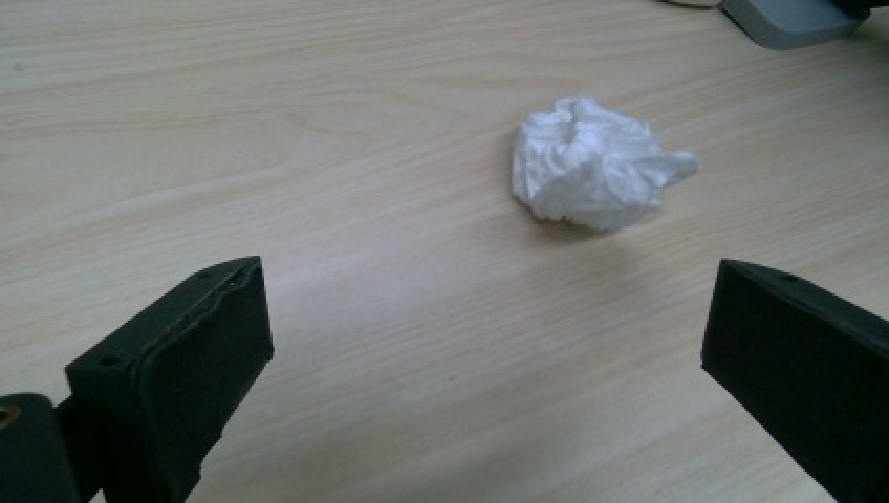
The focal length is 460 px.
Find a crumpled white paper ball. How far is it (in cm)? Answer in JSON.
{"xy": [594, 164], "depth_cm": 13.8}
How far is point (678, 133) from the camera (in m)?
0.186
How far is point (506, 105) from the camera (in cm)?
18.4
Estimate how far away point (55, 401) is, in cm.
11.4
